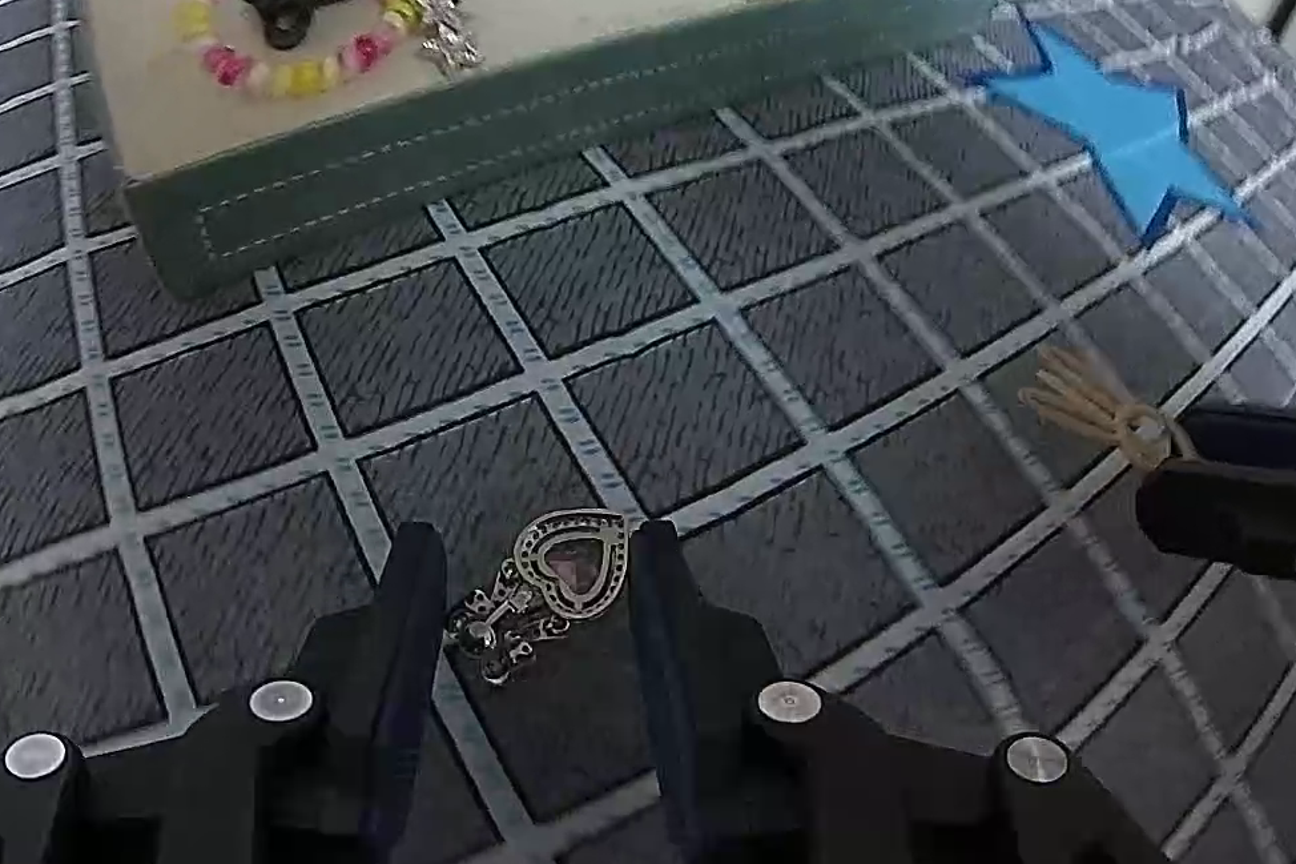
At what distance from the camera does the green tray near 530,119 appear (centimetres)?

18.1 centimetres, roughly.

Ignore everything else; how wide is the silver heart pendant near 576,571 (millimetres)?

That'd be about 17 millimetres.

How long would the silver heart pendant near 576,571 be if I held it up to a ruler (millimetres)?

About 36 millimetres.

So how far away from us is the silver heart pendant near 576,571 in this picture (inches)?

Close to 5.4 inches.

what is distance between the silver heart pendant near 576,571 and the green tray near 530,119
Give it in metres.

Best guess: 0.100 metres.

